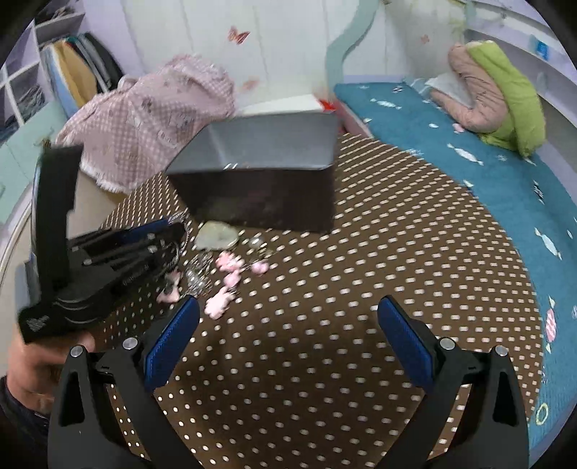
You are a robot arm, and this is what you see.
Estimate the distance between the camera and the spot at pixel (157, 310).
6.5 in
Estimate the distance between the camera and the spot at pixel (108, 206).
32.1 in
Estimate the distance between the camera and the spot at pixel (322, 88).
47.5 in
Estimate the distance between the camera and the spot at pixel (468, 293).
5.1 in
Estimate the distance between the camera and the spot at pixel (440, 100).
33.6 in
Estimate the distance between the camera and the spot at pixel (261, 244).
7.2 in
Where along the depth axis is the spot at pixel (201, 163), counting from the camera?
6.3 in
